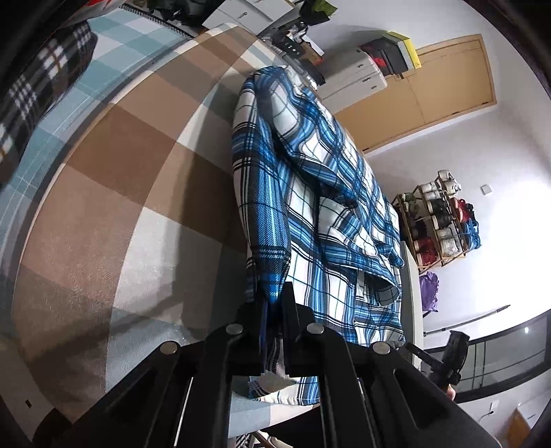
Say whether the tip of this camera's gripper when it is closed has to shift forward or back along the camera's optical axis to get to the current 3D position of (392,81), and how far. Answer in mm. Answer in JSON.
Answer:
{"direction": "forward", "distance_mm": 1256}

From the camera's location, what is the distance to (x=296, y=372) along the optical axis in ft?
0.237

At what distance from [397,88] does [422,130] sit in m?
0.699

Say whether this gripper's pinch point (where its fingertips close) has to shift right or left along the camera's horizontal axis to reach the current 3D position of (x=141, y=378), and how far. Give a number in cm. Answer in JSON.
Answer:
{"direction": "left", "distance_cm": 4.5}

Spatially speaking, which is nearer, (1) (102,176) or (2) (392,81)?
(1) (102,176)

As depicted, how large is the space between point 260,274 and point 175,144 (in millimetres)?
123

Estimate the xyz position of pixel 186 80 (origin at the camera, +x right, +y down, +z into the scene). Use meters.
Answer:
(-0.091, -0.165, 0.170)

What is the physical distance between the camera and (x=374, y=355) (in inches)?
2.59

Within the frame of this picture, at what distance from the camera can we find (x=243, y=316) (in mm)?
97

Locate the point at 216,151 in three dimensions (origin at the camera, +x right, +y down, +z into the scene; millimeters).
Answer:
(-51, -77, 180)

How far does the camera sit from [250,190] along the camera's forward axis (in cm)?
13.5

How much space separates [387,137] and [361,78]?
1219mm

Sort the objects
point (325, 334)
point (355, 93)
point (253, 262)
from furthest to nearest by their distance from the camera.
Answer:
point (355, 93)
point (253, 262)
point (325, 334)

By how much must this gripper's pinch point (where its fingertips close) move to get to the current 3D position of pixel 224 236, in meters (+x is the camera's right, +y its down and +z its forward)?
(-0.038, -0.035, 0.035)

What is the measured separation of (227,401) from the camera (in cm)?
5.1

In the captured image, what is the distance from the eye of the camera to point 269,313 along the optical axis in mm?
111

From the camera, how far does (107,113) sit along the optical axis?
0.341ft

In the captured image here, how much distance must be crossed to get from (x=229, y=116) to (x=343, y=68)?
1.462m

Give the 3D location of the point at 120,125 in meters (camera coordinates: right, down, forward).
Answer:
(-0.112, -0.082, 0.113)

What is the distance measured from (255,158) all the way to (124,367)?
6.25 inches

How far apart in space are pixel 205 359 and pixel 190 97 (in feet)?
0.719

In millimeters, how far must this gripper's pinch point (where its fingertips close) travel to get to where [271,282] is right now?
15

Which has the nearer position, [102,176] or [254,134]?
[102,176]

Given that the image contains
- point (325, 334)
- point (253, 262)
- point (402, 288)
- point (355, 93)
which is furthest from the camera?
point (355, 93)

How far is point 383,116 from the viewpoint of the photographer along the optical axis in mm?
1822

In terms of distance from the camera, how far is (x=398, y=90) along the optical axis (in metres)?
1.458

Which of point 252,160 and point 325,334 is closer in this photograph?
point 325,334
